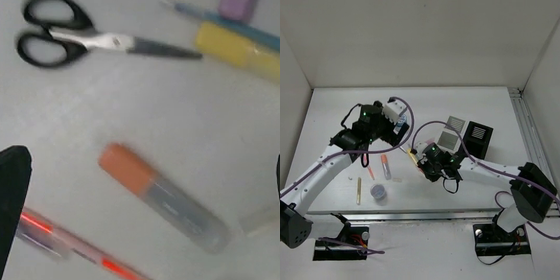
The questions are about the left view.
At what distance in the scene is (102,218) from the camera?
347 millimetres

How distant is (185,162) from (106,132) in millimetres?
70

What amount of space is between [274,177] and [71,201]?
0.551ft

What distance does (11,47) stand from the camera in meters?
0.360

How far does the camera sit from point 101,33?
1.119 feet

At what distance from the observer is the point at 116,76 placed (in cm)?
34.3

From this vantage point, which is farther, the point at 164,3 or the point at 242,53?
the point at 164,3

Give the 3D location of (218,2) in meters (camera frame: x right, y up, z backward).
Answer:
(0.064, 0.113, -0.326)

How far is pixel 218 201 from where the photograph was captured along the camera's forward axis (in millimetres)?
329

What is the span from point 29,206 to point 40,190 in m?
0.016

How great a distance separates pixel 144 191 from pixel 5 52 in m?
0.172

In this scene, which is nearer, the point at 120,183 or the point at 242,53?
the point at 242,53

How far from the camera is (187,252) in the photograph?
334 millimetres

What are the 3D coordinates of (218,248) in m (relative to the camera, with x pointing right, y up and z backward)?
(0.063, -0.085, -0.327)

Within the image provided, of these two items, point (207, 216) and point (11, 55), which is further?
point (11, 55)

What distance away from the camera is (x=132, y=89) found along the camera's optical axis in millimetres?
340

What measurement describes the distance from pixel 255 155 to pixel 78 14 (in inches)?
7.36

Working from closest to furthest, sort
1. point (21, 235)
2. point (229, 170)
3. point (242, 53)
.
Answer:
point (242, 53) < point (229, 170) < point (21, 235)

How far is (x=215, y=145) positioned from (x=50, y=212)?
0.150 metres

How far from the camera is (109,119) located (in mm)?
344

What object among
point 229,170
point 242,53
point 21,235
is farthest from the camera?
point 21,235

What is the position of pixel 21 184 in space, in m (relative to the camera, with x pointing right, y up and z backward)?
(-0.041, -0.015, -0.147)

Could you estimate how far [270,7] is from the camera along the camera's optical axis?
318 millimetres
